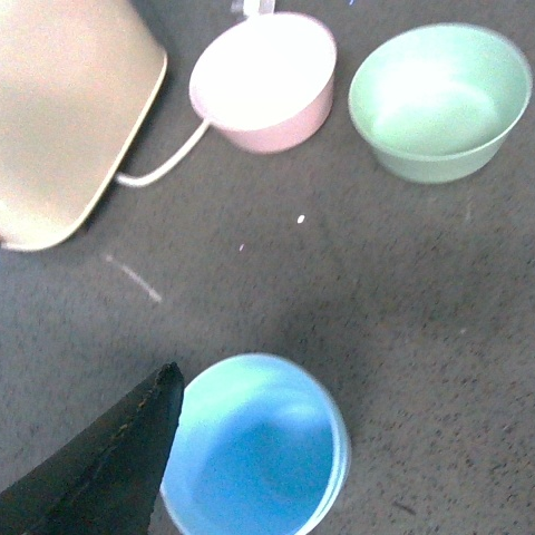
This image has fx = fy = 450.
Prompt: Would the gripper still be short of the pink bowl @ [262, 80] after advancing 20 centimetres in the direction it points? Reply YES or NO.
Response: YES

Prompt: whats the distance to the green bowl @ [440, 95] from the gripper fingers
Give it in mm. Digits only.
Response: 308

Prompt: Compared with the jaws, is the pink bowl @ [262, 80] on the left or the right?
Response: left

